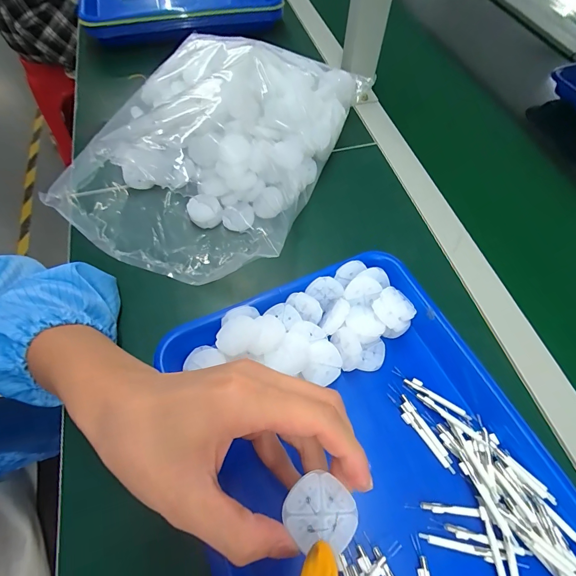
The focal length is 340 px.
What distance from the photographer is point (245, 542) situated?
16.1 cm

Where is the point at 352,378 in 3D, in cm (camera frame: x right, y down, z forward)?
(5.5, 7.8, 29.3)

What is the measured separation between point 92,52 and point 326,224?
566mm

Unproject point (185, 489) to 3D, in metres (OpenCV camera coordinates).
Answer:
(-0.051, 0.100, 0.168)

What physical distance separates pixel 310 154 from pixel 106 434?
0.338 metres

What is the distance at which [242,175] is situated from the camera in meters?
0.385

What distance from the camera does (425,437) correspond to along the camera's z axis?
10.75 inches

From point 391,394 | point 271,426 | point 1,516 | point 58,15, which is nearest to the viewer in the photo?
point 271,426

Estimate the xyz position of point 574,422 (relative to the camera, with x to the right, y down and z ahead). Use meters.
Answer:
(0.269, 0.126, 0.319)

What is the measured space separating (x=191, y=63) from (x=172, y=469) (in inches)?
18.05

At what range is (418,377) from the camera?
11.73 inches

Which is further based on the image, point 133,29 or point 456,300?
point 133,29

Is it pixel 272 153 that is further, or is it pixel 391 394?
pixel 272 153

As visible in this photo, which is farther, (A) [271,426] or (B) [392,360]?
(B) [392,360]

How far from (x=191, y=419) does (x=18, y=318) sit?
180 mm

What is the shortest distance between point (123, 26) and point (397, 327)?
0.663m

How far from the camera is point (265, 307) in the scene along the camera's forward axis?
1.008 ft

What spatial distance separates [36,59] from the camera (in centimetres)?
106.5

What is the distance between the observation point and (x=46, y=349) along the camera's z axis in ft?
0.781

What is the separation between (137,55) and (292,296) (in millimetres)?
576

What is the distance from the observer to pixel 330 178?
0.425m

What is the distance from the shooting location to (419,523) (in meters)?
0.246

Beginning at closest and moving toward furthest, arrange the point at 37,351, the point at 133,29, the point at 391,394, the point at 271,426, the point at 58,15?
the point at 271,426 < the point at 37,351 < the point at 391,394 < the point at 133,29 < the point at 58,15
